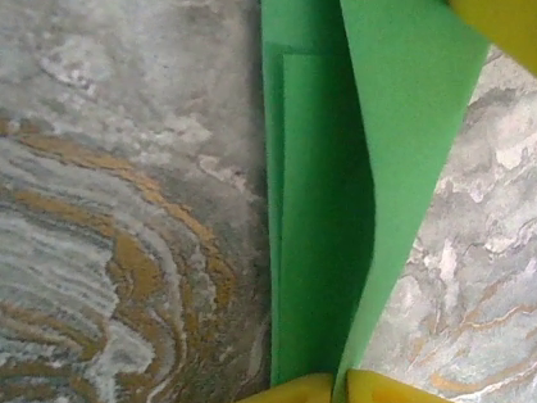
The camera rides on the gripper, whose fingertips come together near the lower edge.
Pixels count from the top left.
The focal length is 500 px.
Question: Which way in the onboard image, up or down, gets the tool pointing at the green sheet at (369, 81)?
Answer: Up

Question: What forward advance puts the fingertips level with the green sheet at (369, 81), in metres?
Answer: 0.012 m

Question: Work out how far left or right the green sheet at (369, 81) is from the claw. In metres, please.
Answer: Right: 0.005 m

